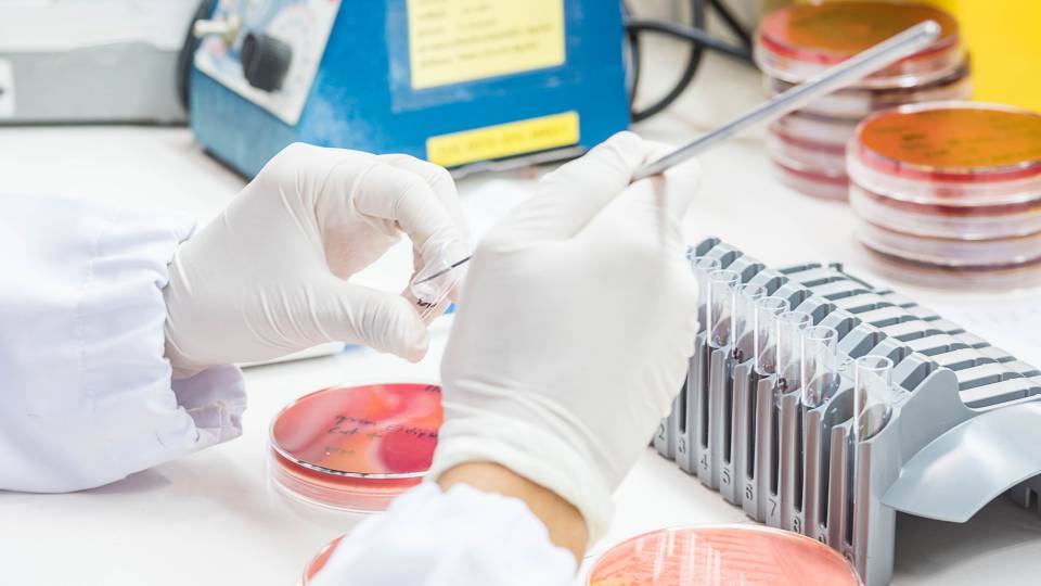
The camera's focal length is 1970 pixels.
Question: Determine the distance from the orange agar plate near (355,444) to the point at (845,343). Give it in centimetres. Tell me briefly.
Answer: Looks like 20.2 centimetres.

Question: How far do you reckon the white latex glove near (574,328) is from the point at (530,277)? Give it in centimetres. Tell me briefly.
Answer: Looks like 2.3 centimetres.

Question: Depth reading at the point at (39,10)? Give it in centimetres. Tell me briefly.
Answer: Looks like 115.1 centimetres.

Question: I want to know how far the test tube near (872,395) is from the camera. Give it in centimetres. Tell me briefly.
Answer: 71.5 centimetres from the camera.

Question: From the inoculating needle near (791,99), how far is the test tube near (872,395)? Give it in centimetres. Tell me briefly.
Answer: 14.3 centimetres

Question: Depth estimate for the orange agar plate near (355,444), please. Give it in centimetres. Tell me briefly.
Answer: I'd estimate 80.2 centimetres.

